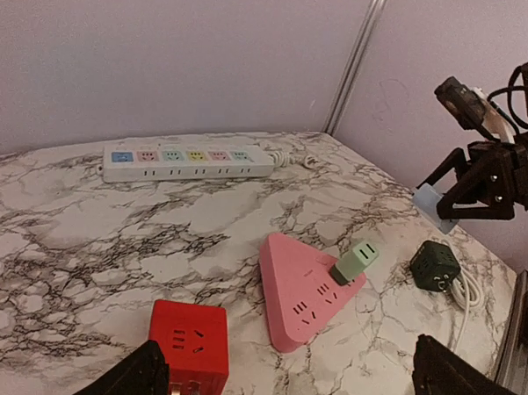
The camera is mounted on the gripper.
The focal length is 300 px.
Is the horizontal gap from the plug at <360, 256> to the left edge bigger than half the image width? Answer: Yes.
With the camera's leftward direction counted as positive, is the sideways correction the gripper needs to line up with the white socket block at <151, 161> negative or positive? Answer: Positive.
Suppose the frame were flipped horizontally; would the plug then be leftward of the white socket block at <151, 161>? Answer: Yes.
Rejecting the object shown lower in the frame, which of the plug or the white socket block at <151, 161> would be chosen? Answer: The white socket block.
